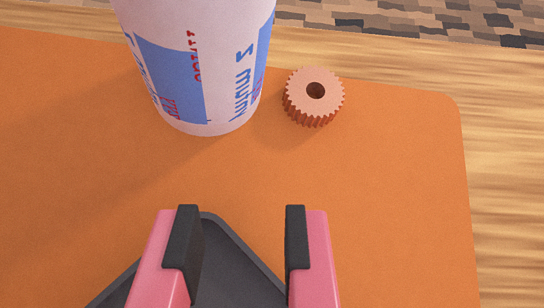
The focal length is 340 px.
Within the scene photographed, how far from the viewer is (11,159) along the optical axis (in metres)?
0.184

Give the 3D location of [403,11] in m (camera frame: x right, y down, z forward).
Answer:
(0.528, -0.571, 1.370)

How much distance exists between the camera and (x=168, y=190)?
18.8 cm

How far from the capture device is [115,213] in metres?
0.181

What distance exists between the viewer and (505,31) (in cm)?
139.6

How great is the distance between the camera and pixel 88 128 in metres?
0.195

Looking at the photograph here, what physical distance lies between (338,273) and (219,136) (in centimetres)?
10.1

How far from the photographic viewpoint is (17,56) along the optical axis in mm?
205

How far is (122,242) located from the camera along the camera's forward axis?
6.94 inches

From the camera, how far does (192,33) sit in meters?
0.117

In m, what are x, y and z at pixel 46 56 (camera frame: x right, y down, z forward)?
(-0.137, -0.059, 0.208)

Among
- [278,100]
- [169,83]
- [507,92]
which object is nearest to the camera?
[169,83]

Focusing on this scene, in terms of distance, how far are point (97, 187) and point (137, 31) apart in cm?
9.8

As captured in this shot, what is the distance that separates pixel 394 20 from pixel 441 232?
1341 mm

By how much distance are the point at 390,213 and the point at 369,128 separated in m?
0.054

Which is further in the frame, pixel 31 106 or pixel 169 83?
pixel 31 106

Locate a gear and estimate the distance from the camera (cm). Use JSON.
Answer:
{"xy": [317, 88], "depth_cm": 21.1}

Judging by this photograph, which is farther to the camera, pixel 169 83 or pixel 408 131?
pixel 408 131
